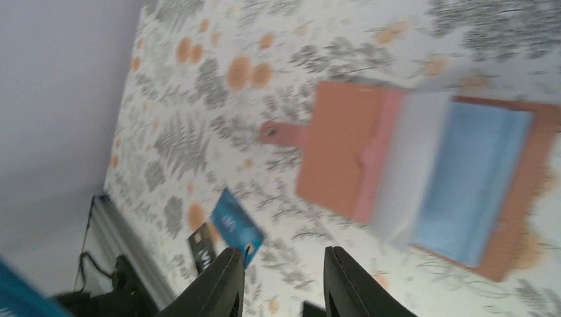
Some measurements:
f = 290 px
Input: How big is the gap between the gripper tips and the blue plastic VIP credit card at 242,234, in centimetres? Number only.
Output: 23.0
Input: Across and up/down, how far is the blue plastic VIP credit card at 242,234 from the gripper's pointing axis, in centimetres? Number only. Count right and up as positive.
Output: [-5.0, -13.8]
